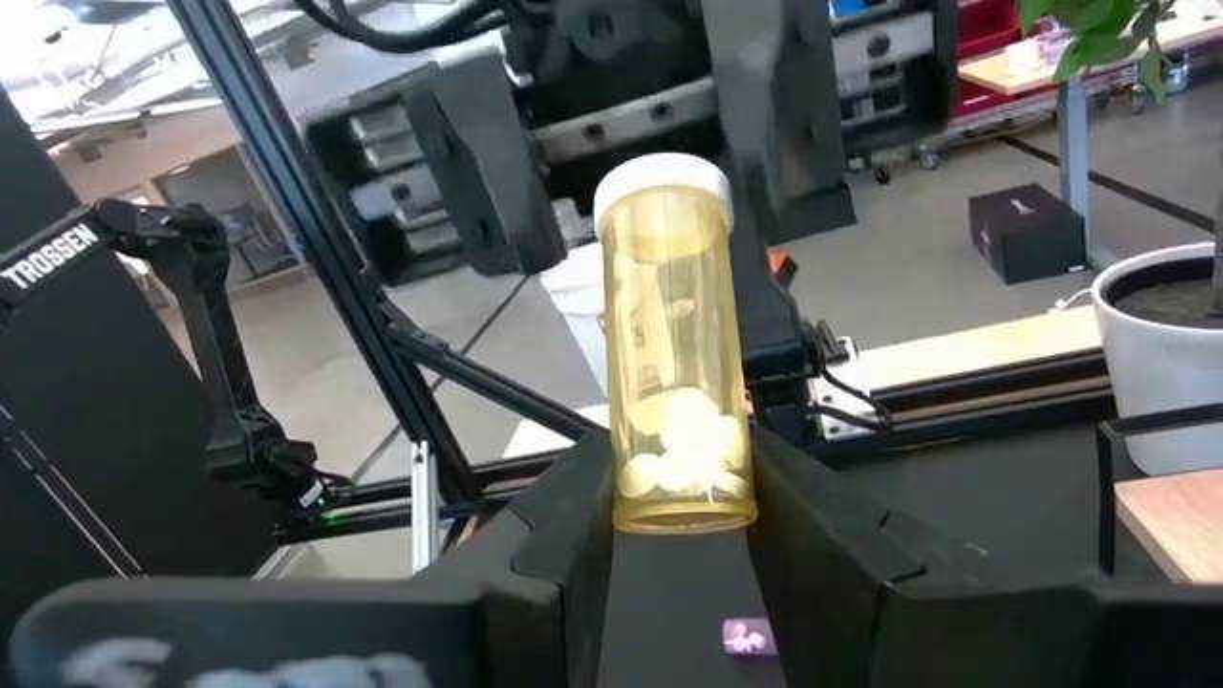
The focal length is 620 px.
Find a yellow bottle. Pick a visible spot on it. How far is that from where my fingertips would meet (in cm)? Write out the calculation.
Where the fingertips would meet: at (674, 453), depth: about 10.9 cm
Yellow bottle: at (667, 344), depth: about 10.1 cm
Forward = object depth - fingertip depth = 10.1 - 10.9 = -0.8 cm
Right of the fingertips: about -0.2 cm
Down from the fingertips: about -1.9 cm
Distance = sqrt(forward^2 + right^2 + down^2) = sqrt((-0.8)^2 + (-0.2)^2 + (-1.9)^2) = 2.1 cm
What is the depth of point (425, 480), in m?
0.64
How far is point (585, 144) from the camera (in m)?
0.18
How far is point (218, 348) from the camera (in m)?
0.68
